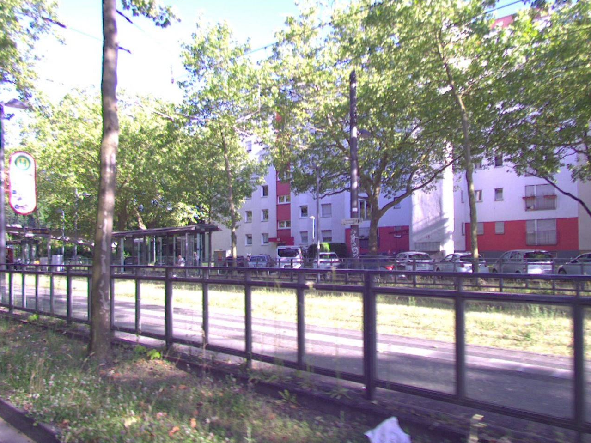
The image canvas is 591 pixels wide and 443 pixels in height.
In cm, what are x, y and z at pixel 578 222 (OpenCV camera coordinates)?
(2181, 6, 3480)

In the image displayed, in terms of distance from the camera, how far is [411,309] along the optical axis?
436 inches

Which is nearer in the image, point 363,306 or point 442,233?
point 363,306

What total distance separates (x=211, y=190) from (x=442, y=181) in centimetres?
1847

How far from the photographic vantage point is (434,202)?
37.5m

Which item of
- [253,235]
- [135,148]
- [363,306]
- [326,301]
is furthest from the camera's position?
[253,235]

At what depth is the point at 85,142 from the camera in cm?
2870

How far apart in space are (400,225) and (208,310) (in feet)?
113

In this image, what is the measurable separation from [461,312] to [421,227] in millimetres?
28651

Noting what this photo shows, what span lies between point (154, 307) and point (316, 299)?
5.82 m

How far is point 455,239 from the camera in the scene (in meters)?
37.8

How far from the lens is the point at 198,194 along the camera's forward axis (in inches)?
1689

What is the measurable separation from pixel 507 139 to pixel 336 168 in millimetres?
10087

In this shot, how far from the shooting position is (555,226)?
35737 mm

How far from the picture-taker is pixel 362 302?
1301 cm

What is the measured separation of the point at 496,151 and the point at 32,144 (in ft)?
109

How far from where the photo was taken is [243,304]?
12.4 metres

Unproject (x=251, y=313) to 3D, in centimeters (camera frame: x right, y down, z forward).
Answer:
(-100, 207, 1059)

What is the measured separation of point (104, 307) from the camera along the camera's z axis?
9.66 metres

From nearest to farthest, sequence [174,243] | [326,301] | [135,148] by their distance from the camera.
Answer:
[326,301] → [135,148] → [174,243]

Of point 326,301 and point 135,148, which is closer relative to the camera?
point 326,301

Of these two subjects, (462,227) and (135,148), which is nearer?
(135,148)

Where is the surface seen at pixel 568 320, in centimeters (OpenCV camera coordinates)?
(545, 193, 895)
